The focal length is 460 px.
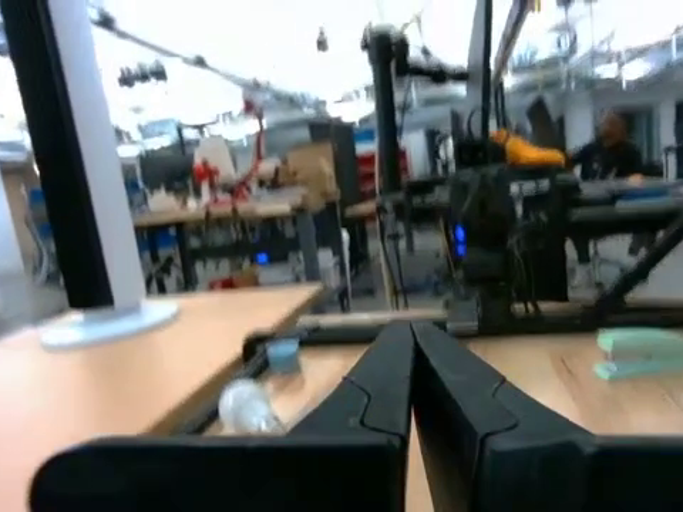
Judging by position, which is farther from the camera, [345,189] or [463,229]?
[345,189]

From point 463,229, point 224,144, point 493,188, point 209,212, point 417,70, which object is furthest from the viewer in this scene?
point 224,144

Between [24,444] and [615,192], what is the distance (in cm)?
122.9

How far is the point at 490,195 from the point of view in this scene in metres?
0.531

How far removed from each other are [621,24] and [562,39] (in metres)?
0.571

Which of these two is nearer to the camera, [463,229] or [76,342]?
[463,229]

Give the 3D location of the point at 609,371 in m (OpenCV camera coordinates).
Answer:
(0.326, 0.141, 0.537)

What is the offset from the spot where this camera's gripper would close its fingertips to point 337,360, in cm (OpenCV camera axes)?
(-2.1, 14.5, 61.7)

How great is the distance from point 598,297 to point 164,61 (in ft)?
17.604

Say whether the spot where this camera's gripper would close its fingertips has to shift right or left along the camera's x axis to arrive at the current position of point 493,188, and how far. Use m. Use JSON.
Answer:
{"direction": "right", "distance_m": 0.164}

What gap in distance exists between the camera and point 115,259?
1065 mm

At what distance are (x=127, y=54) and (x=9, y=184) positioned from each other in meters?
1.765

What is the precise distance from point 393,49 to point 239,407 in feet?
2.978

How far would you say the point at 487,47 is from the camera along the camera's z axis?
1031 mm

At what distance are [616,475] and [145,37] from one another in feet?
18.385

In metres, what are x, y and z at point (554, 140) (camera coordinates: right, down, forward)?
(0.610, -0.332, 1.285)

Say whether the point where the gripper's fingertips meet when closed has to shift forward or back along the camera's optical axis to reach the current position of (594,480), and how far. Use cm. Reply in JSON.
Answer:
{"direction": "back", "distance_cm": 7.4}

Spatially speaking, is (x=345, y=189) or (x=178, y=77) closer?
(x=345, y=189)

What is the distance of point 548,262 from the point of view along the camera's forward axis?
3.237 ft

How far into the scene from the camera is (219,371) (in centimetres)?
73.9

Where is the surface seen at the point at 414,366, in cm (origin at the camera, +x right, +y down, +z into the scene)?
(1.3, 2.0, 8.3)

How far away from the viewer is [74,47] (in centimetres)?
98.5

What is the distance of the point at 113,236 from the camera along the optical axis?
3.478 ft

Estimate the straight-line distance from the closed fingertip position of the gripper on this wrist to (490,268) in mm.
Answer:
614

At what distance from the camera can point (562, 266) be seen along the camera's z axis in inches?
38.92

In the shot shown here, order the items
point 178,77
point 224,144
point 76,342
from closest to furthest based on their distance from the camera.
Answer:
point 76,342 → point 224,144 → point 178,77

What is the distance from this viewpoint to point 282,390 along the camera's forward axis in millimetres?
646
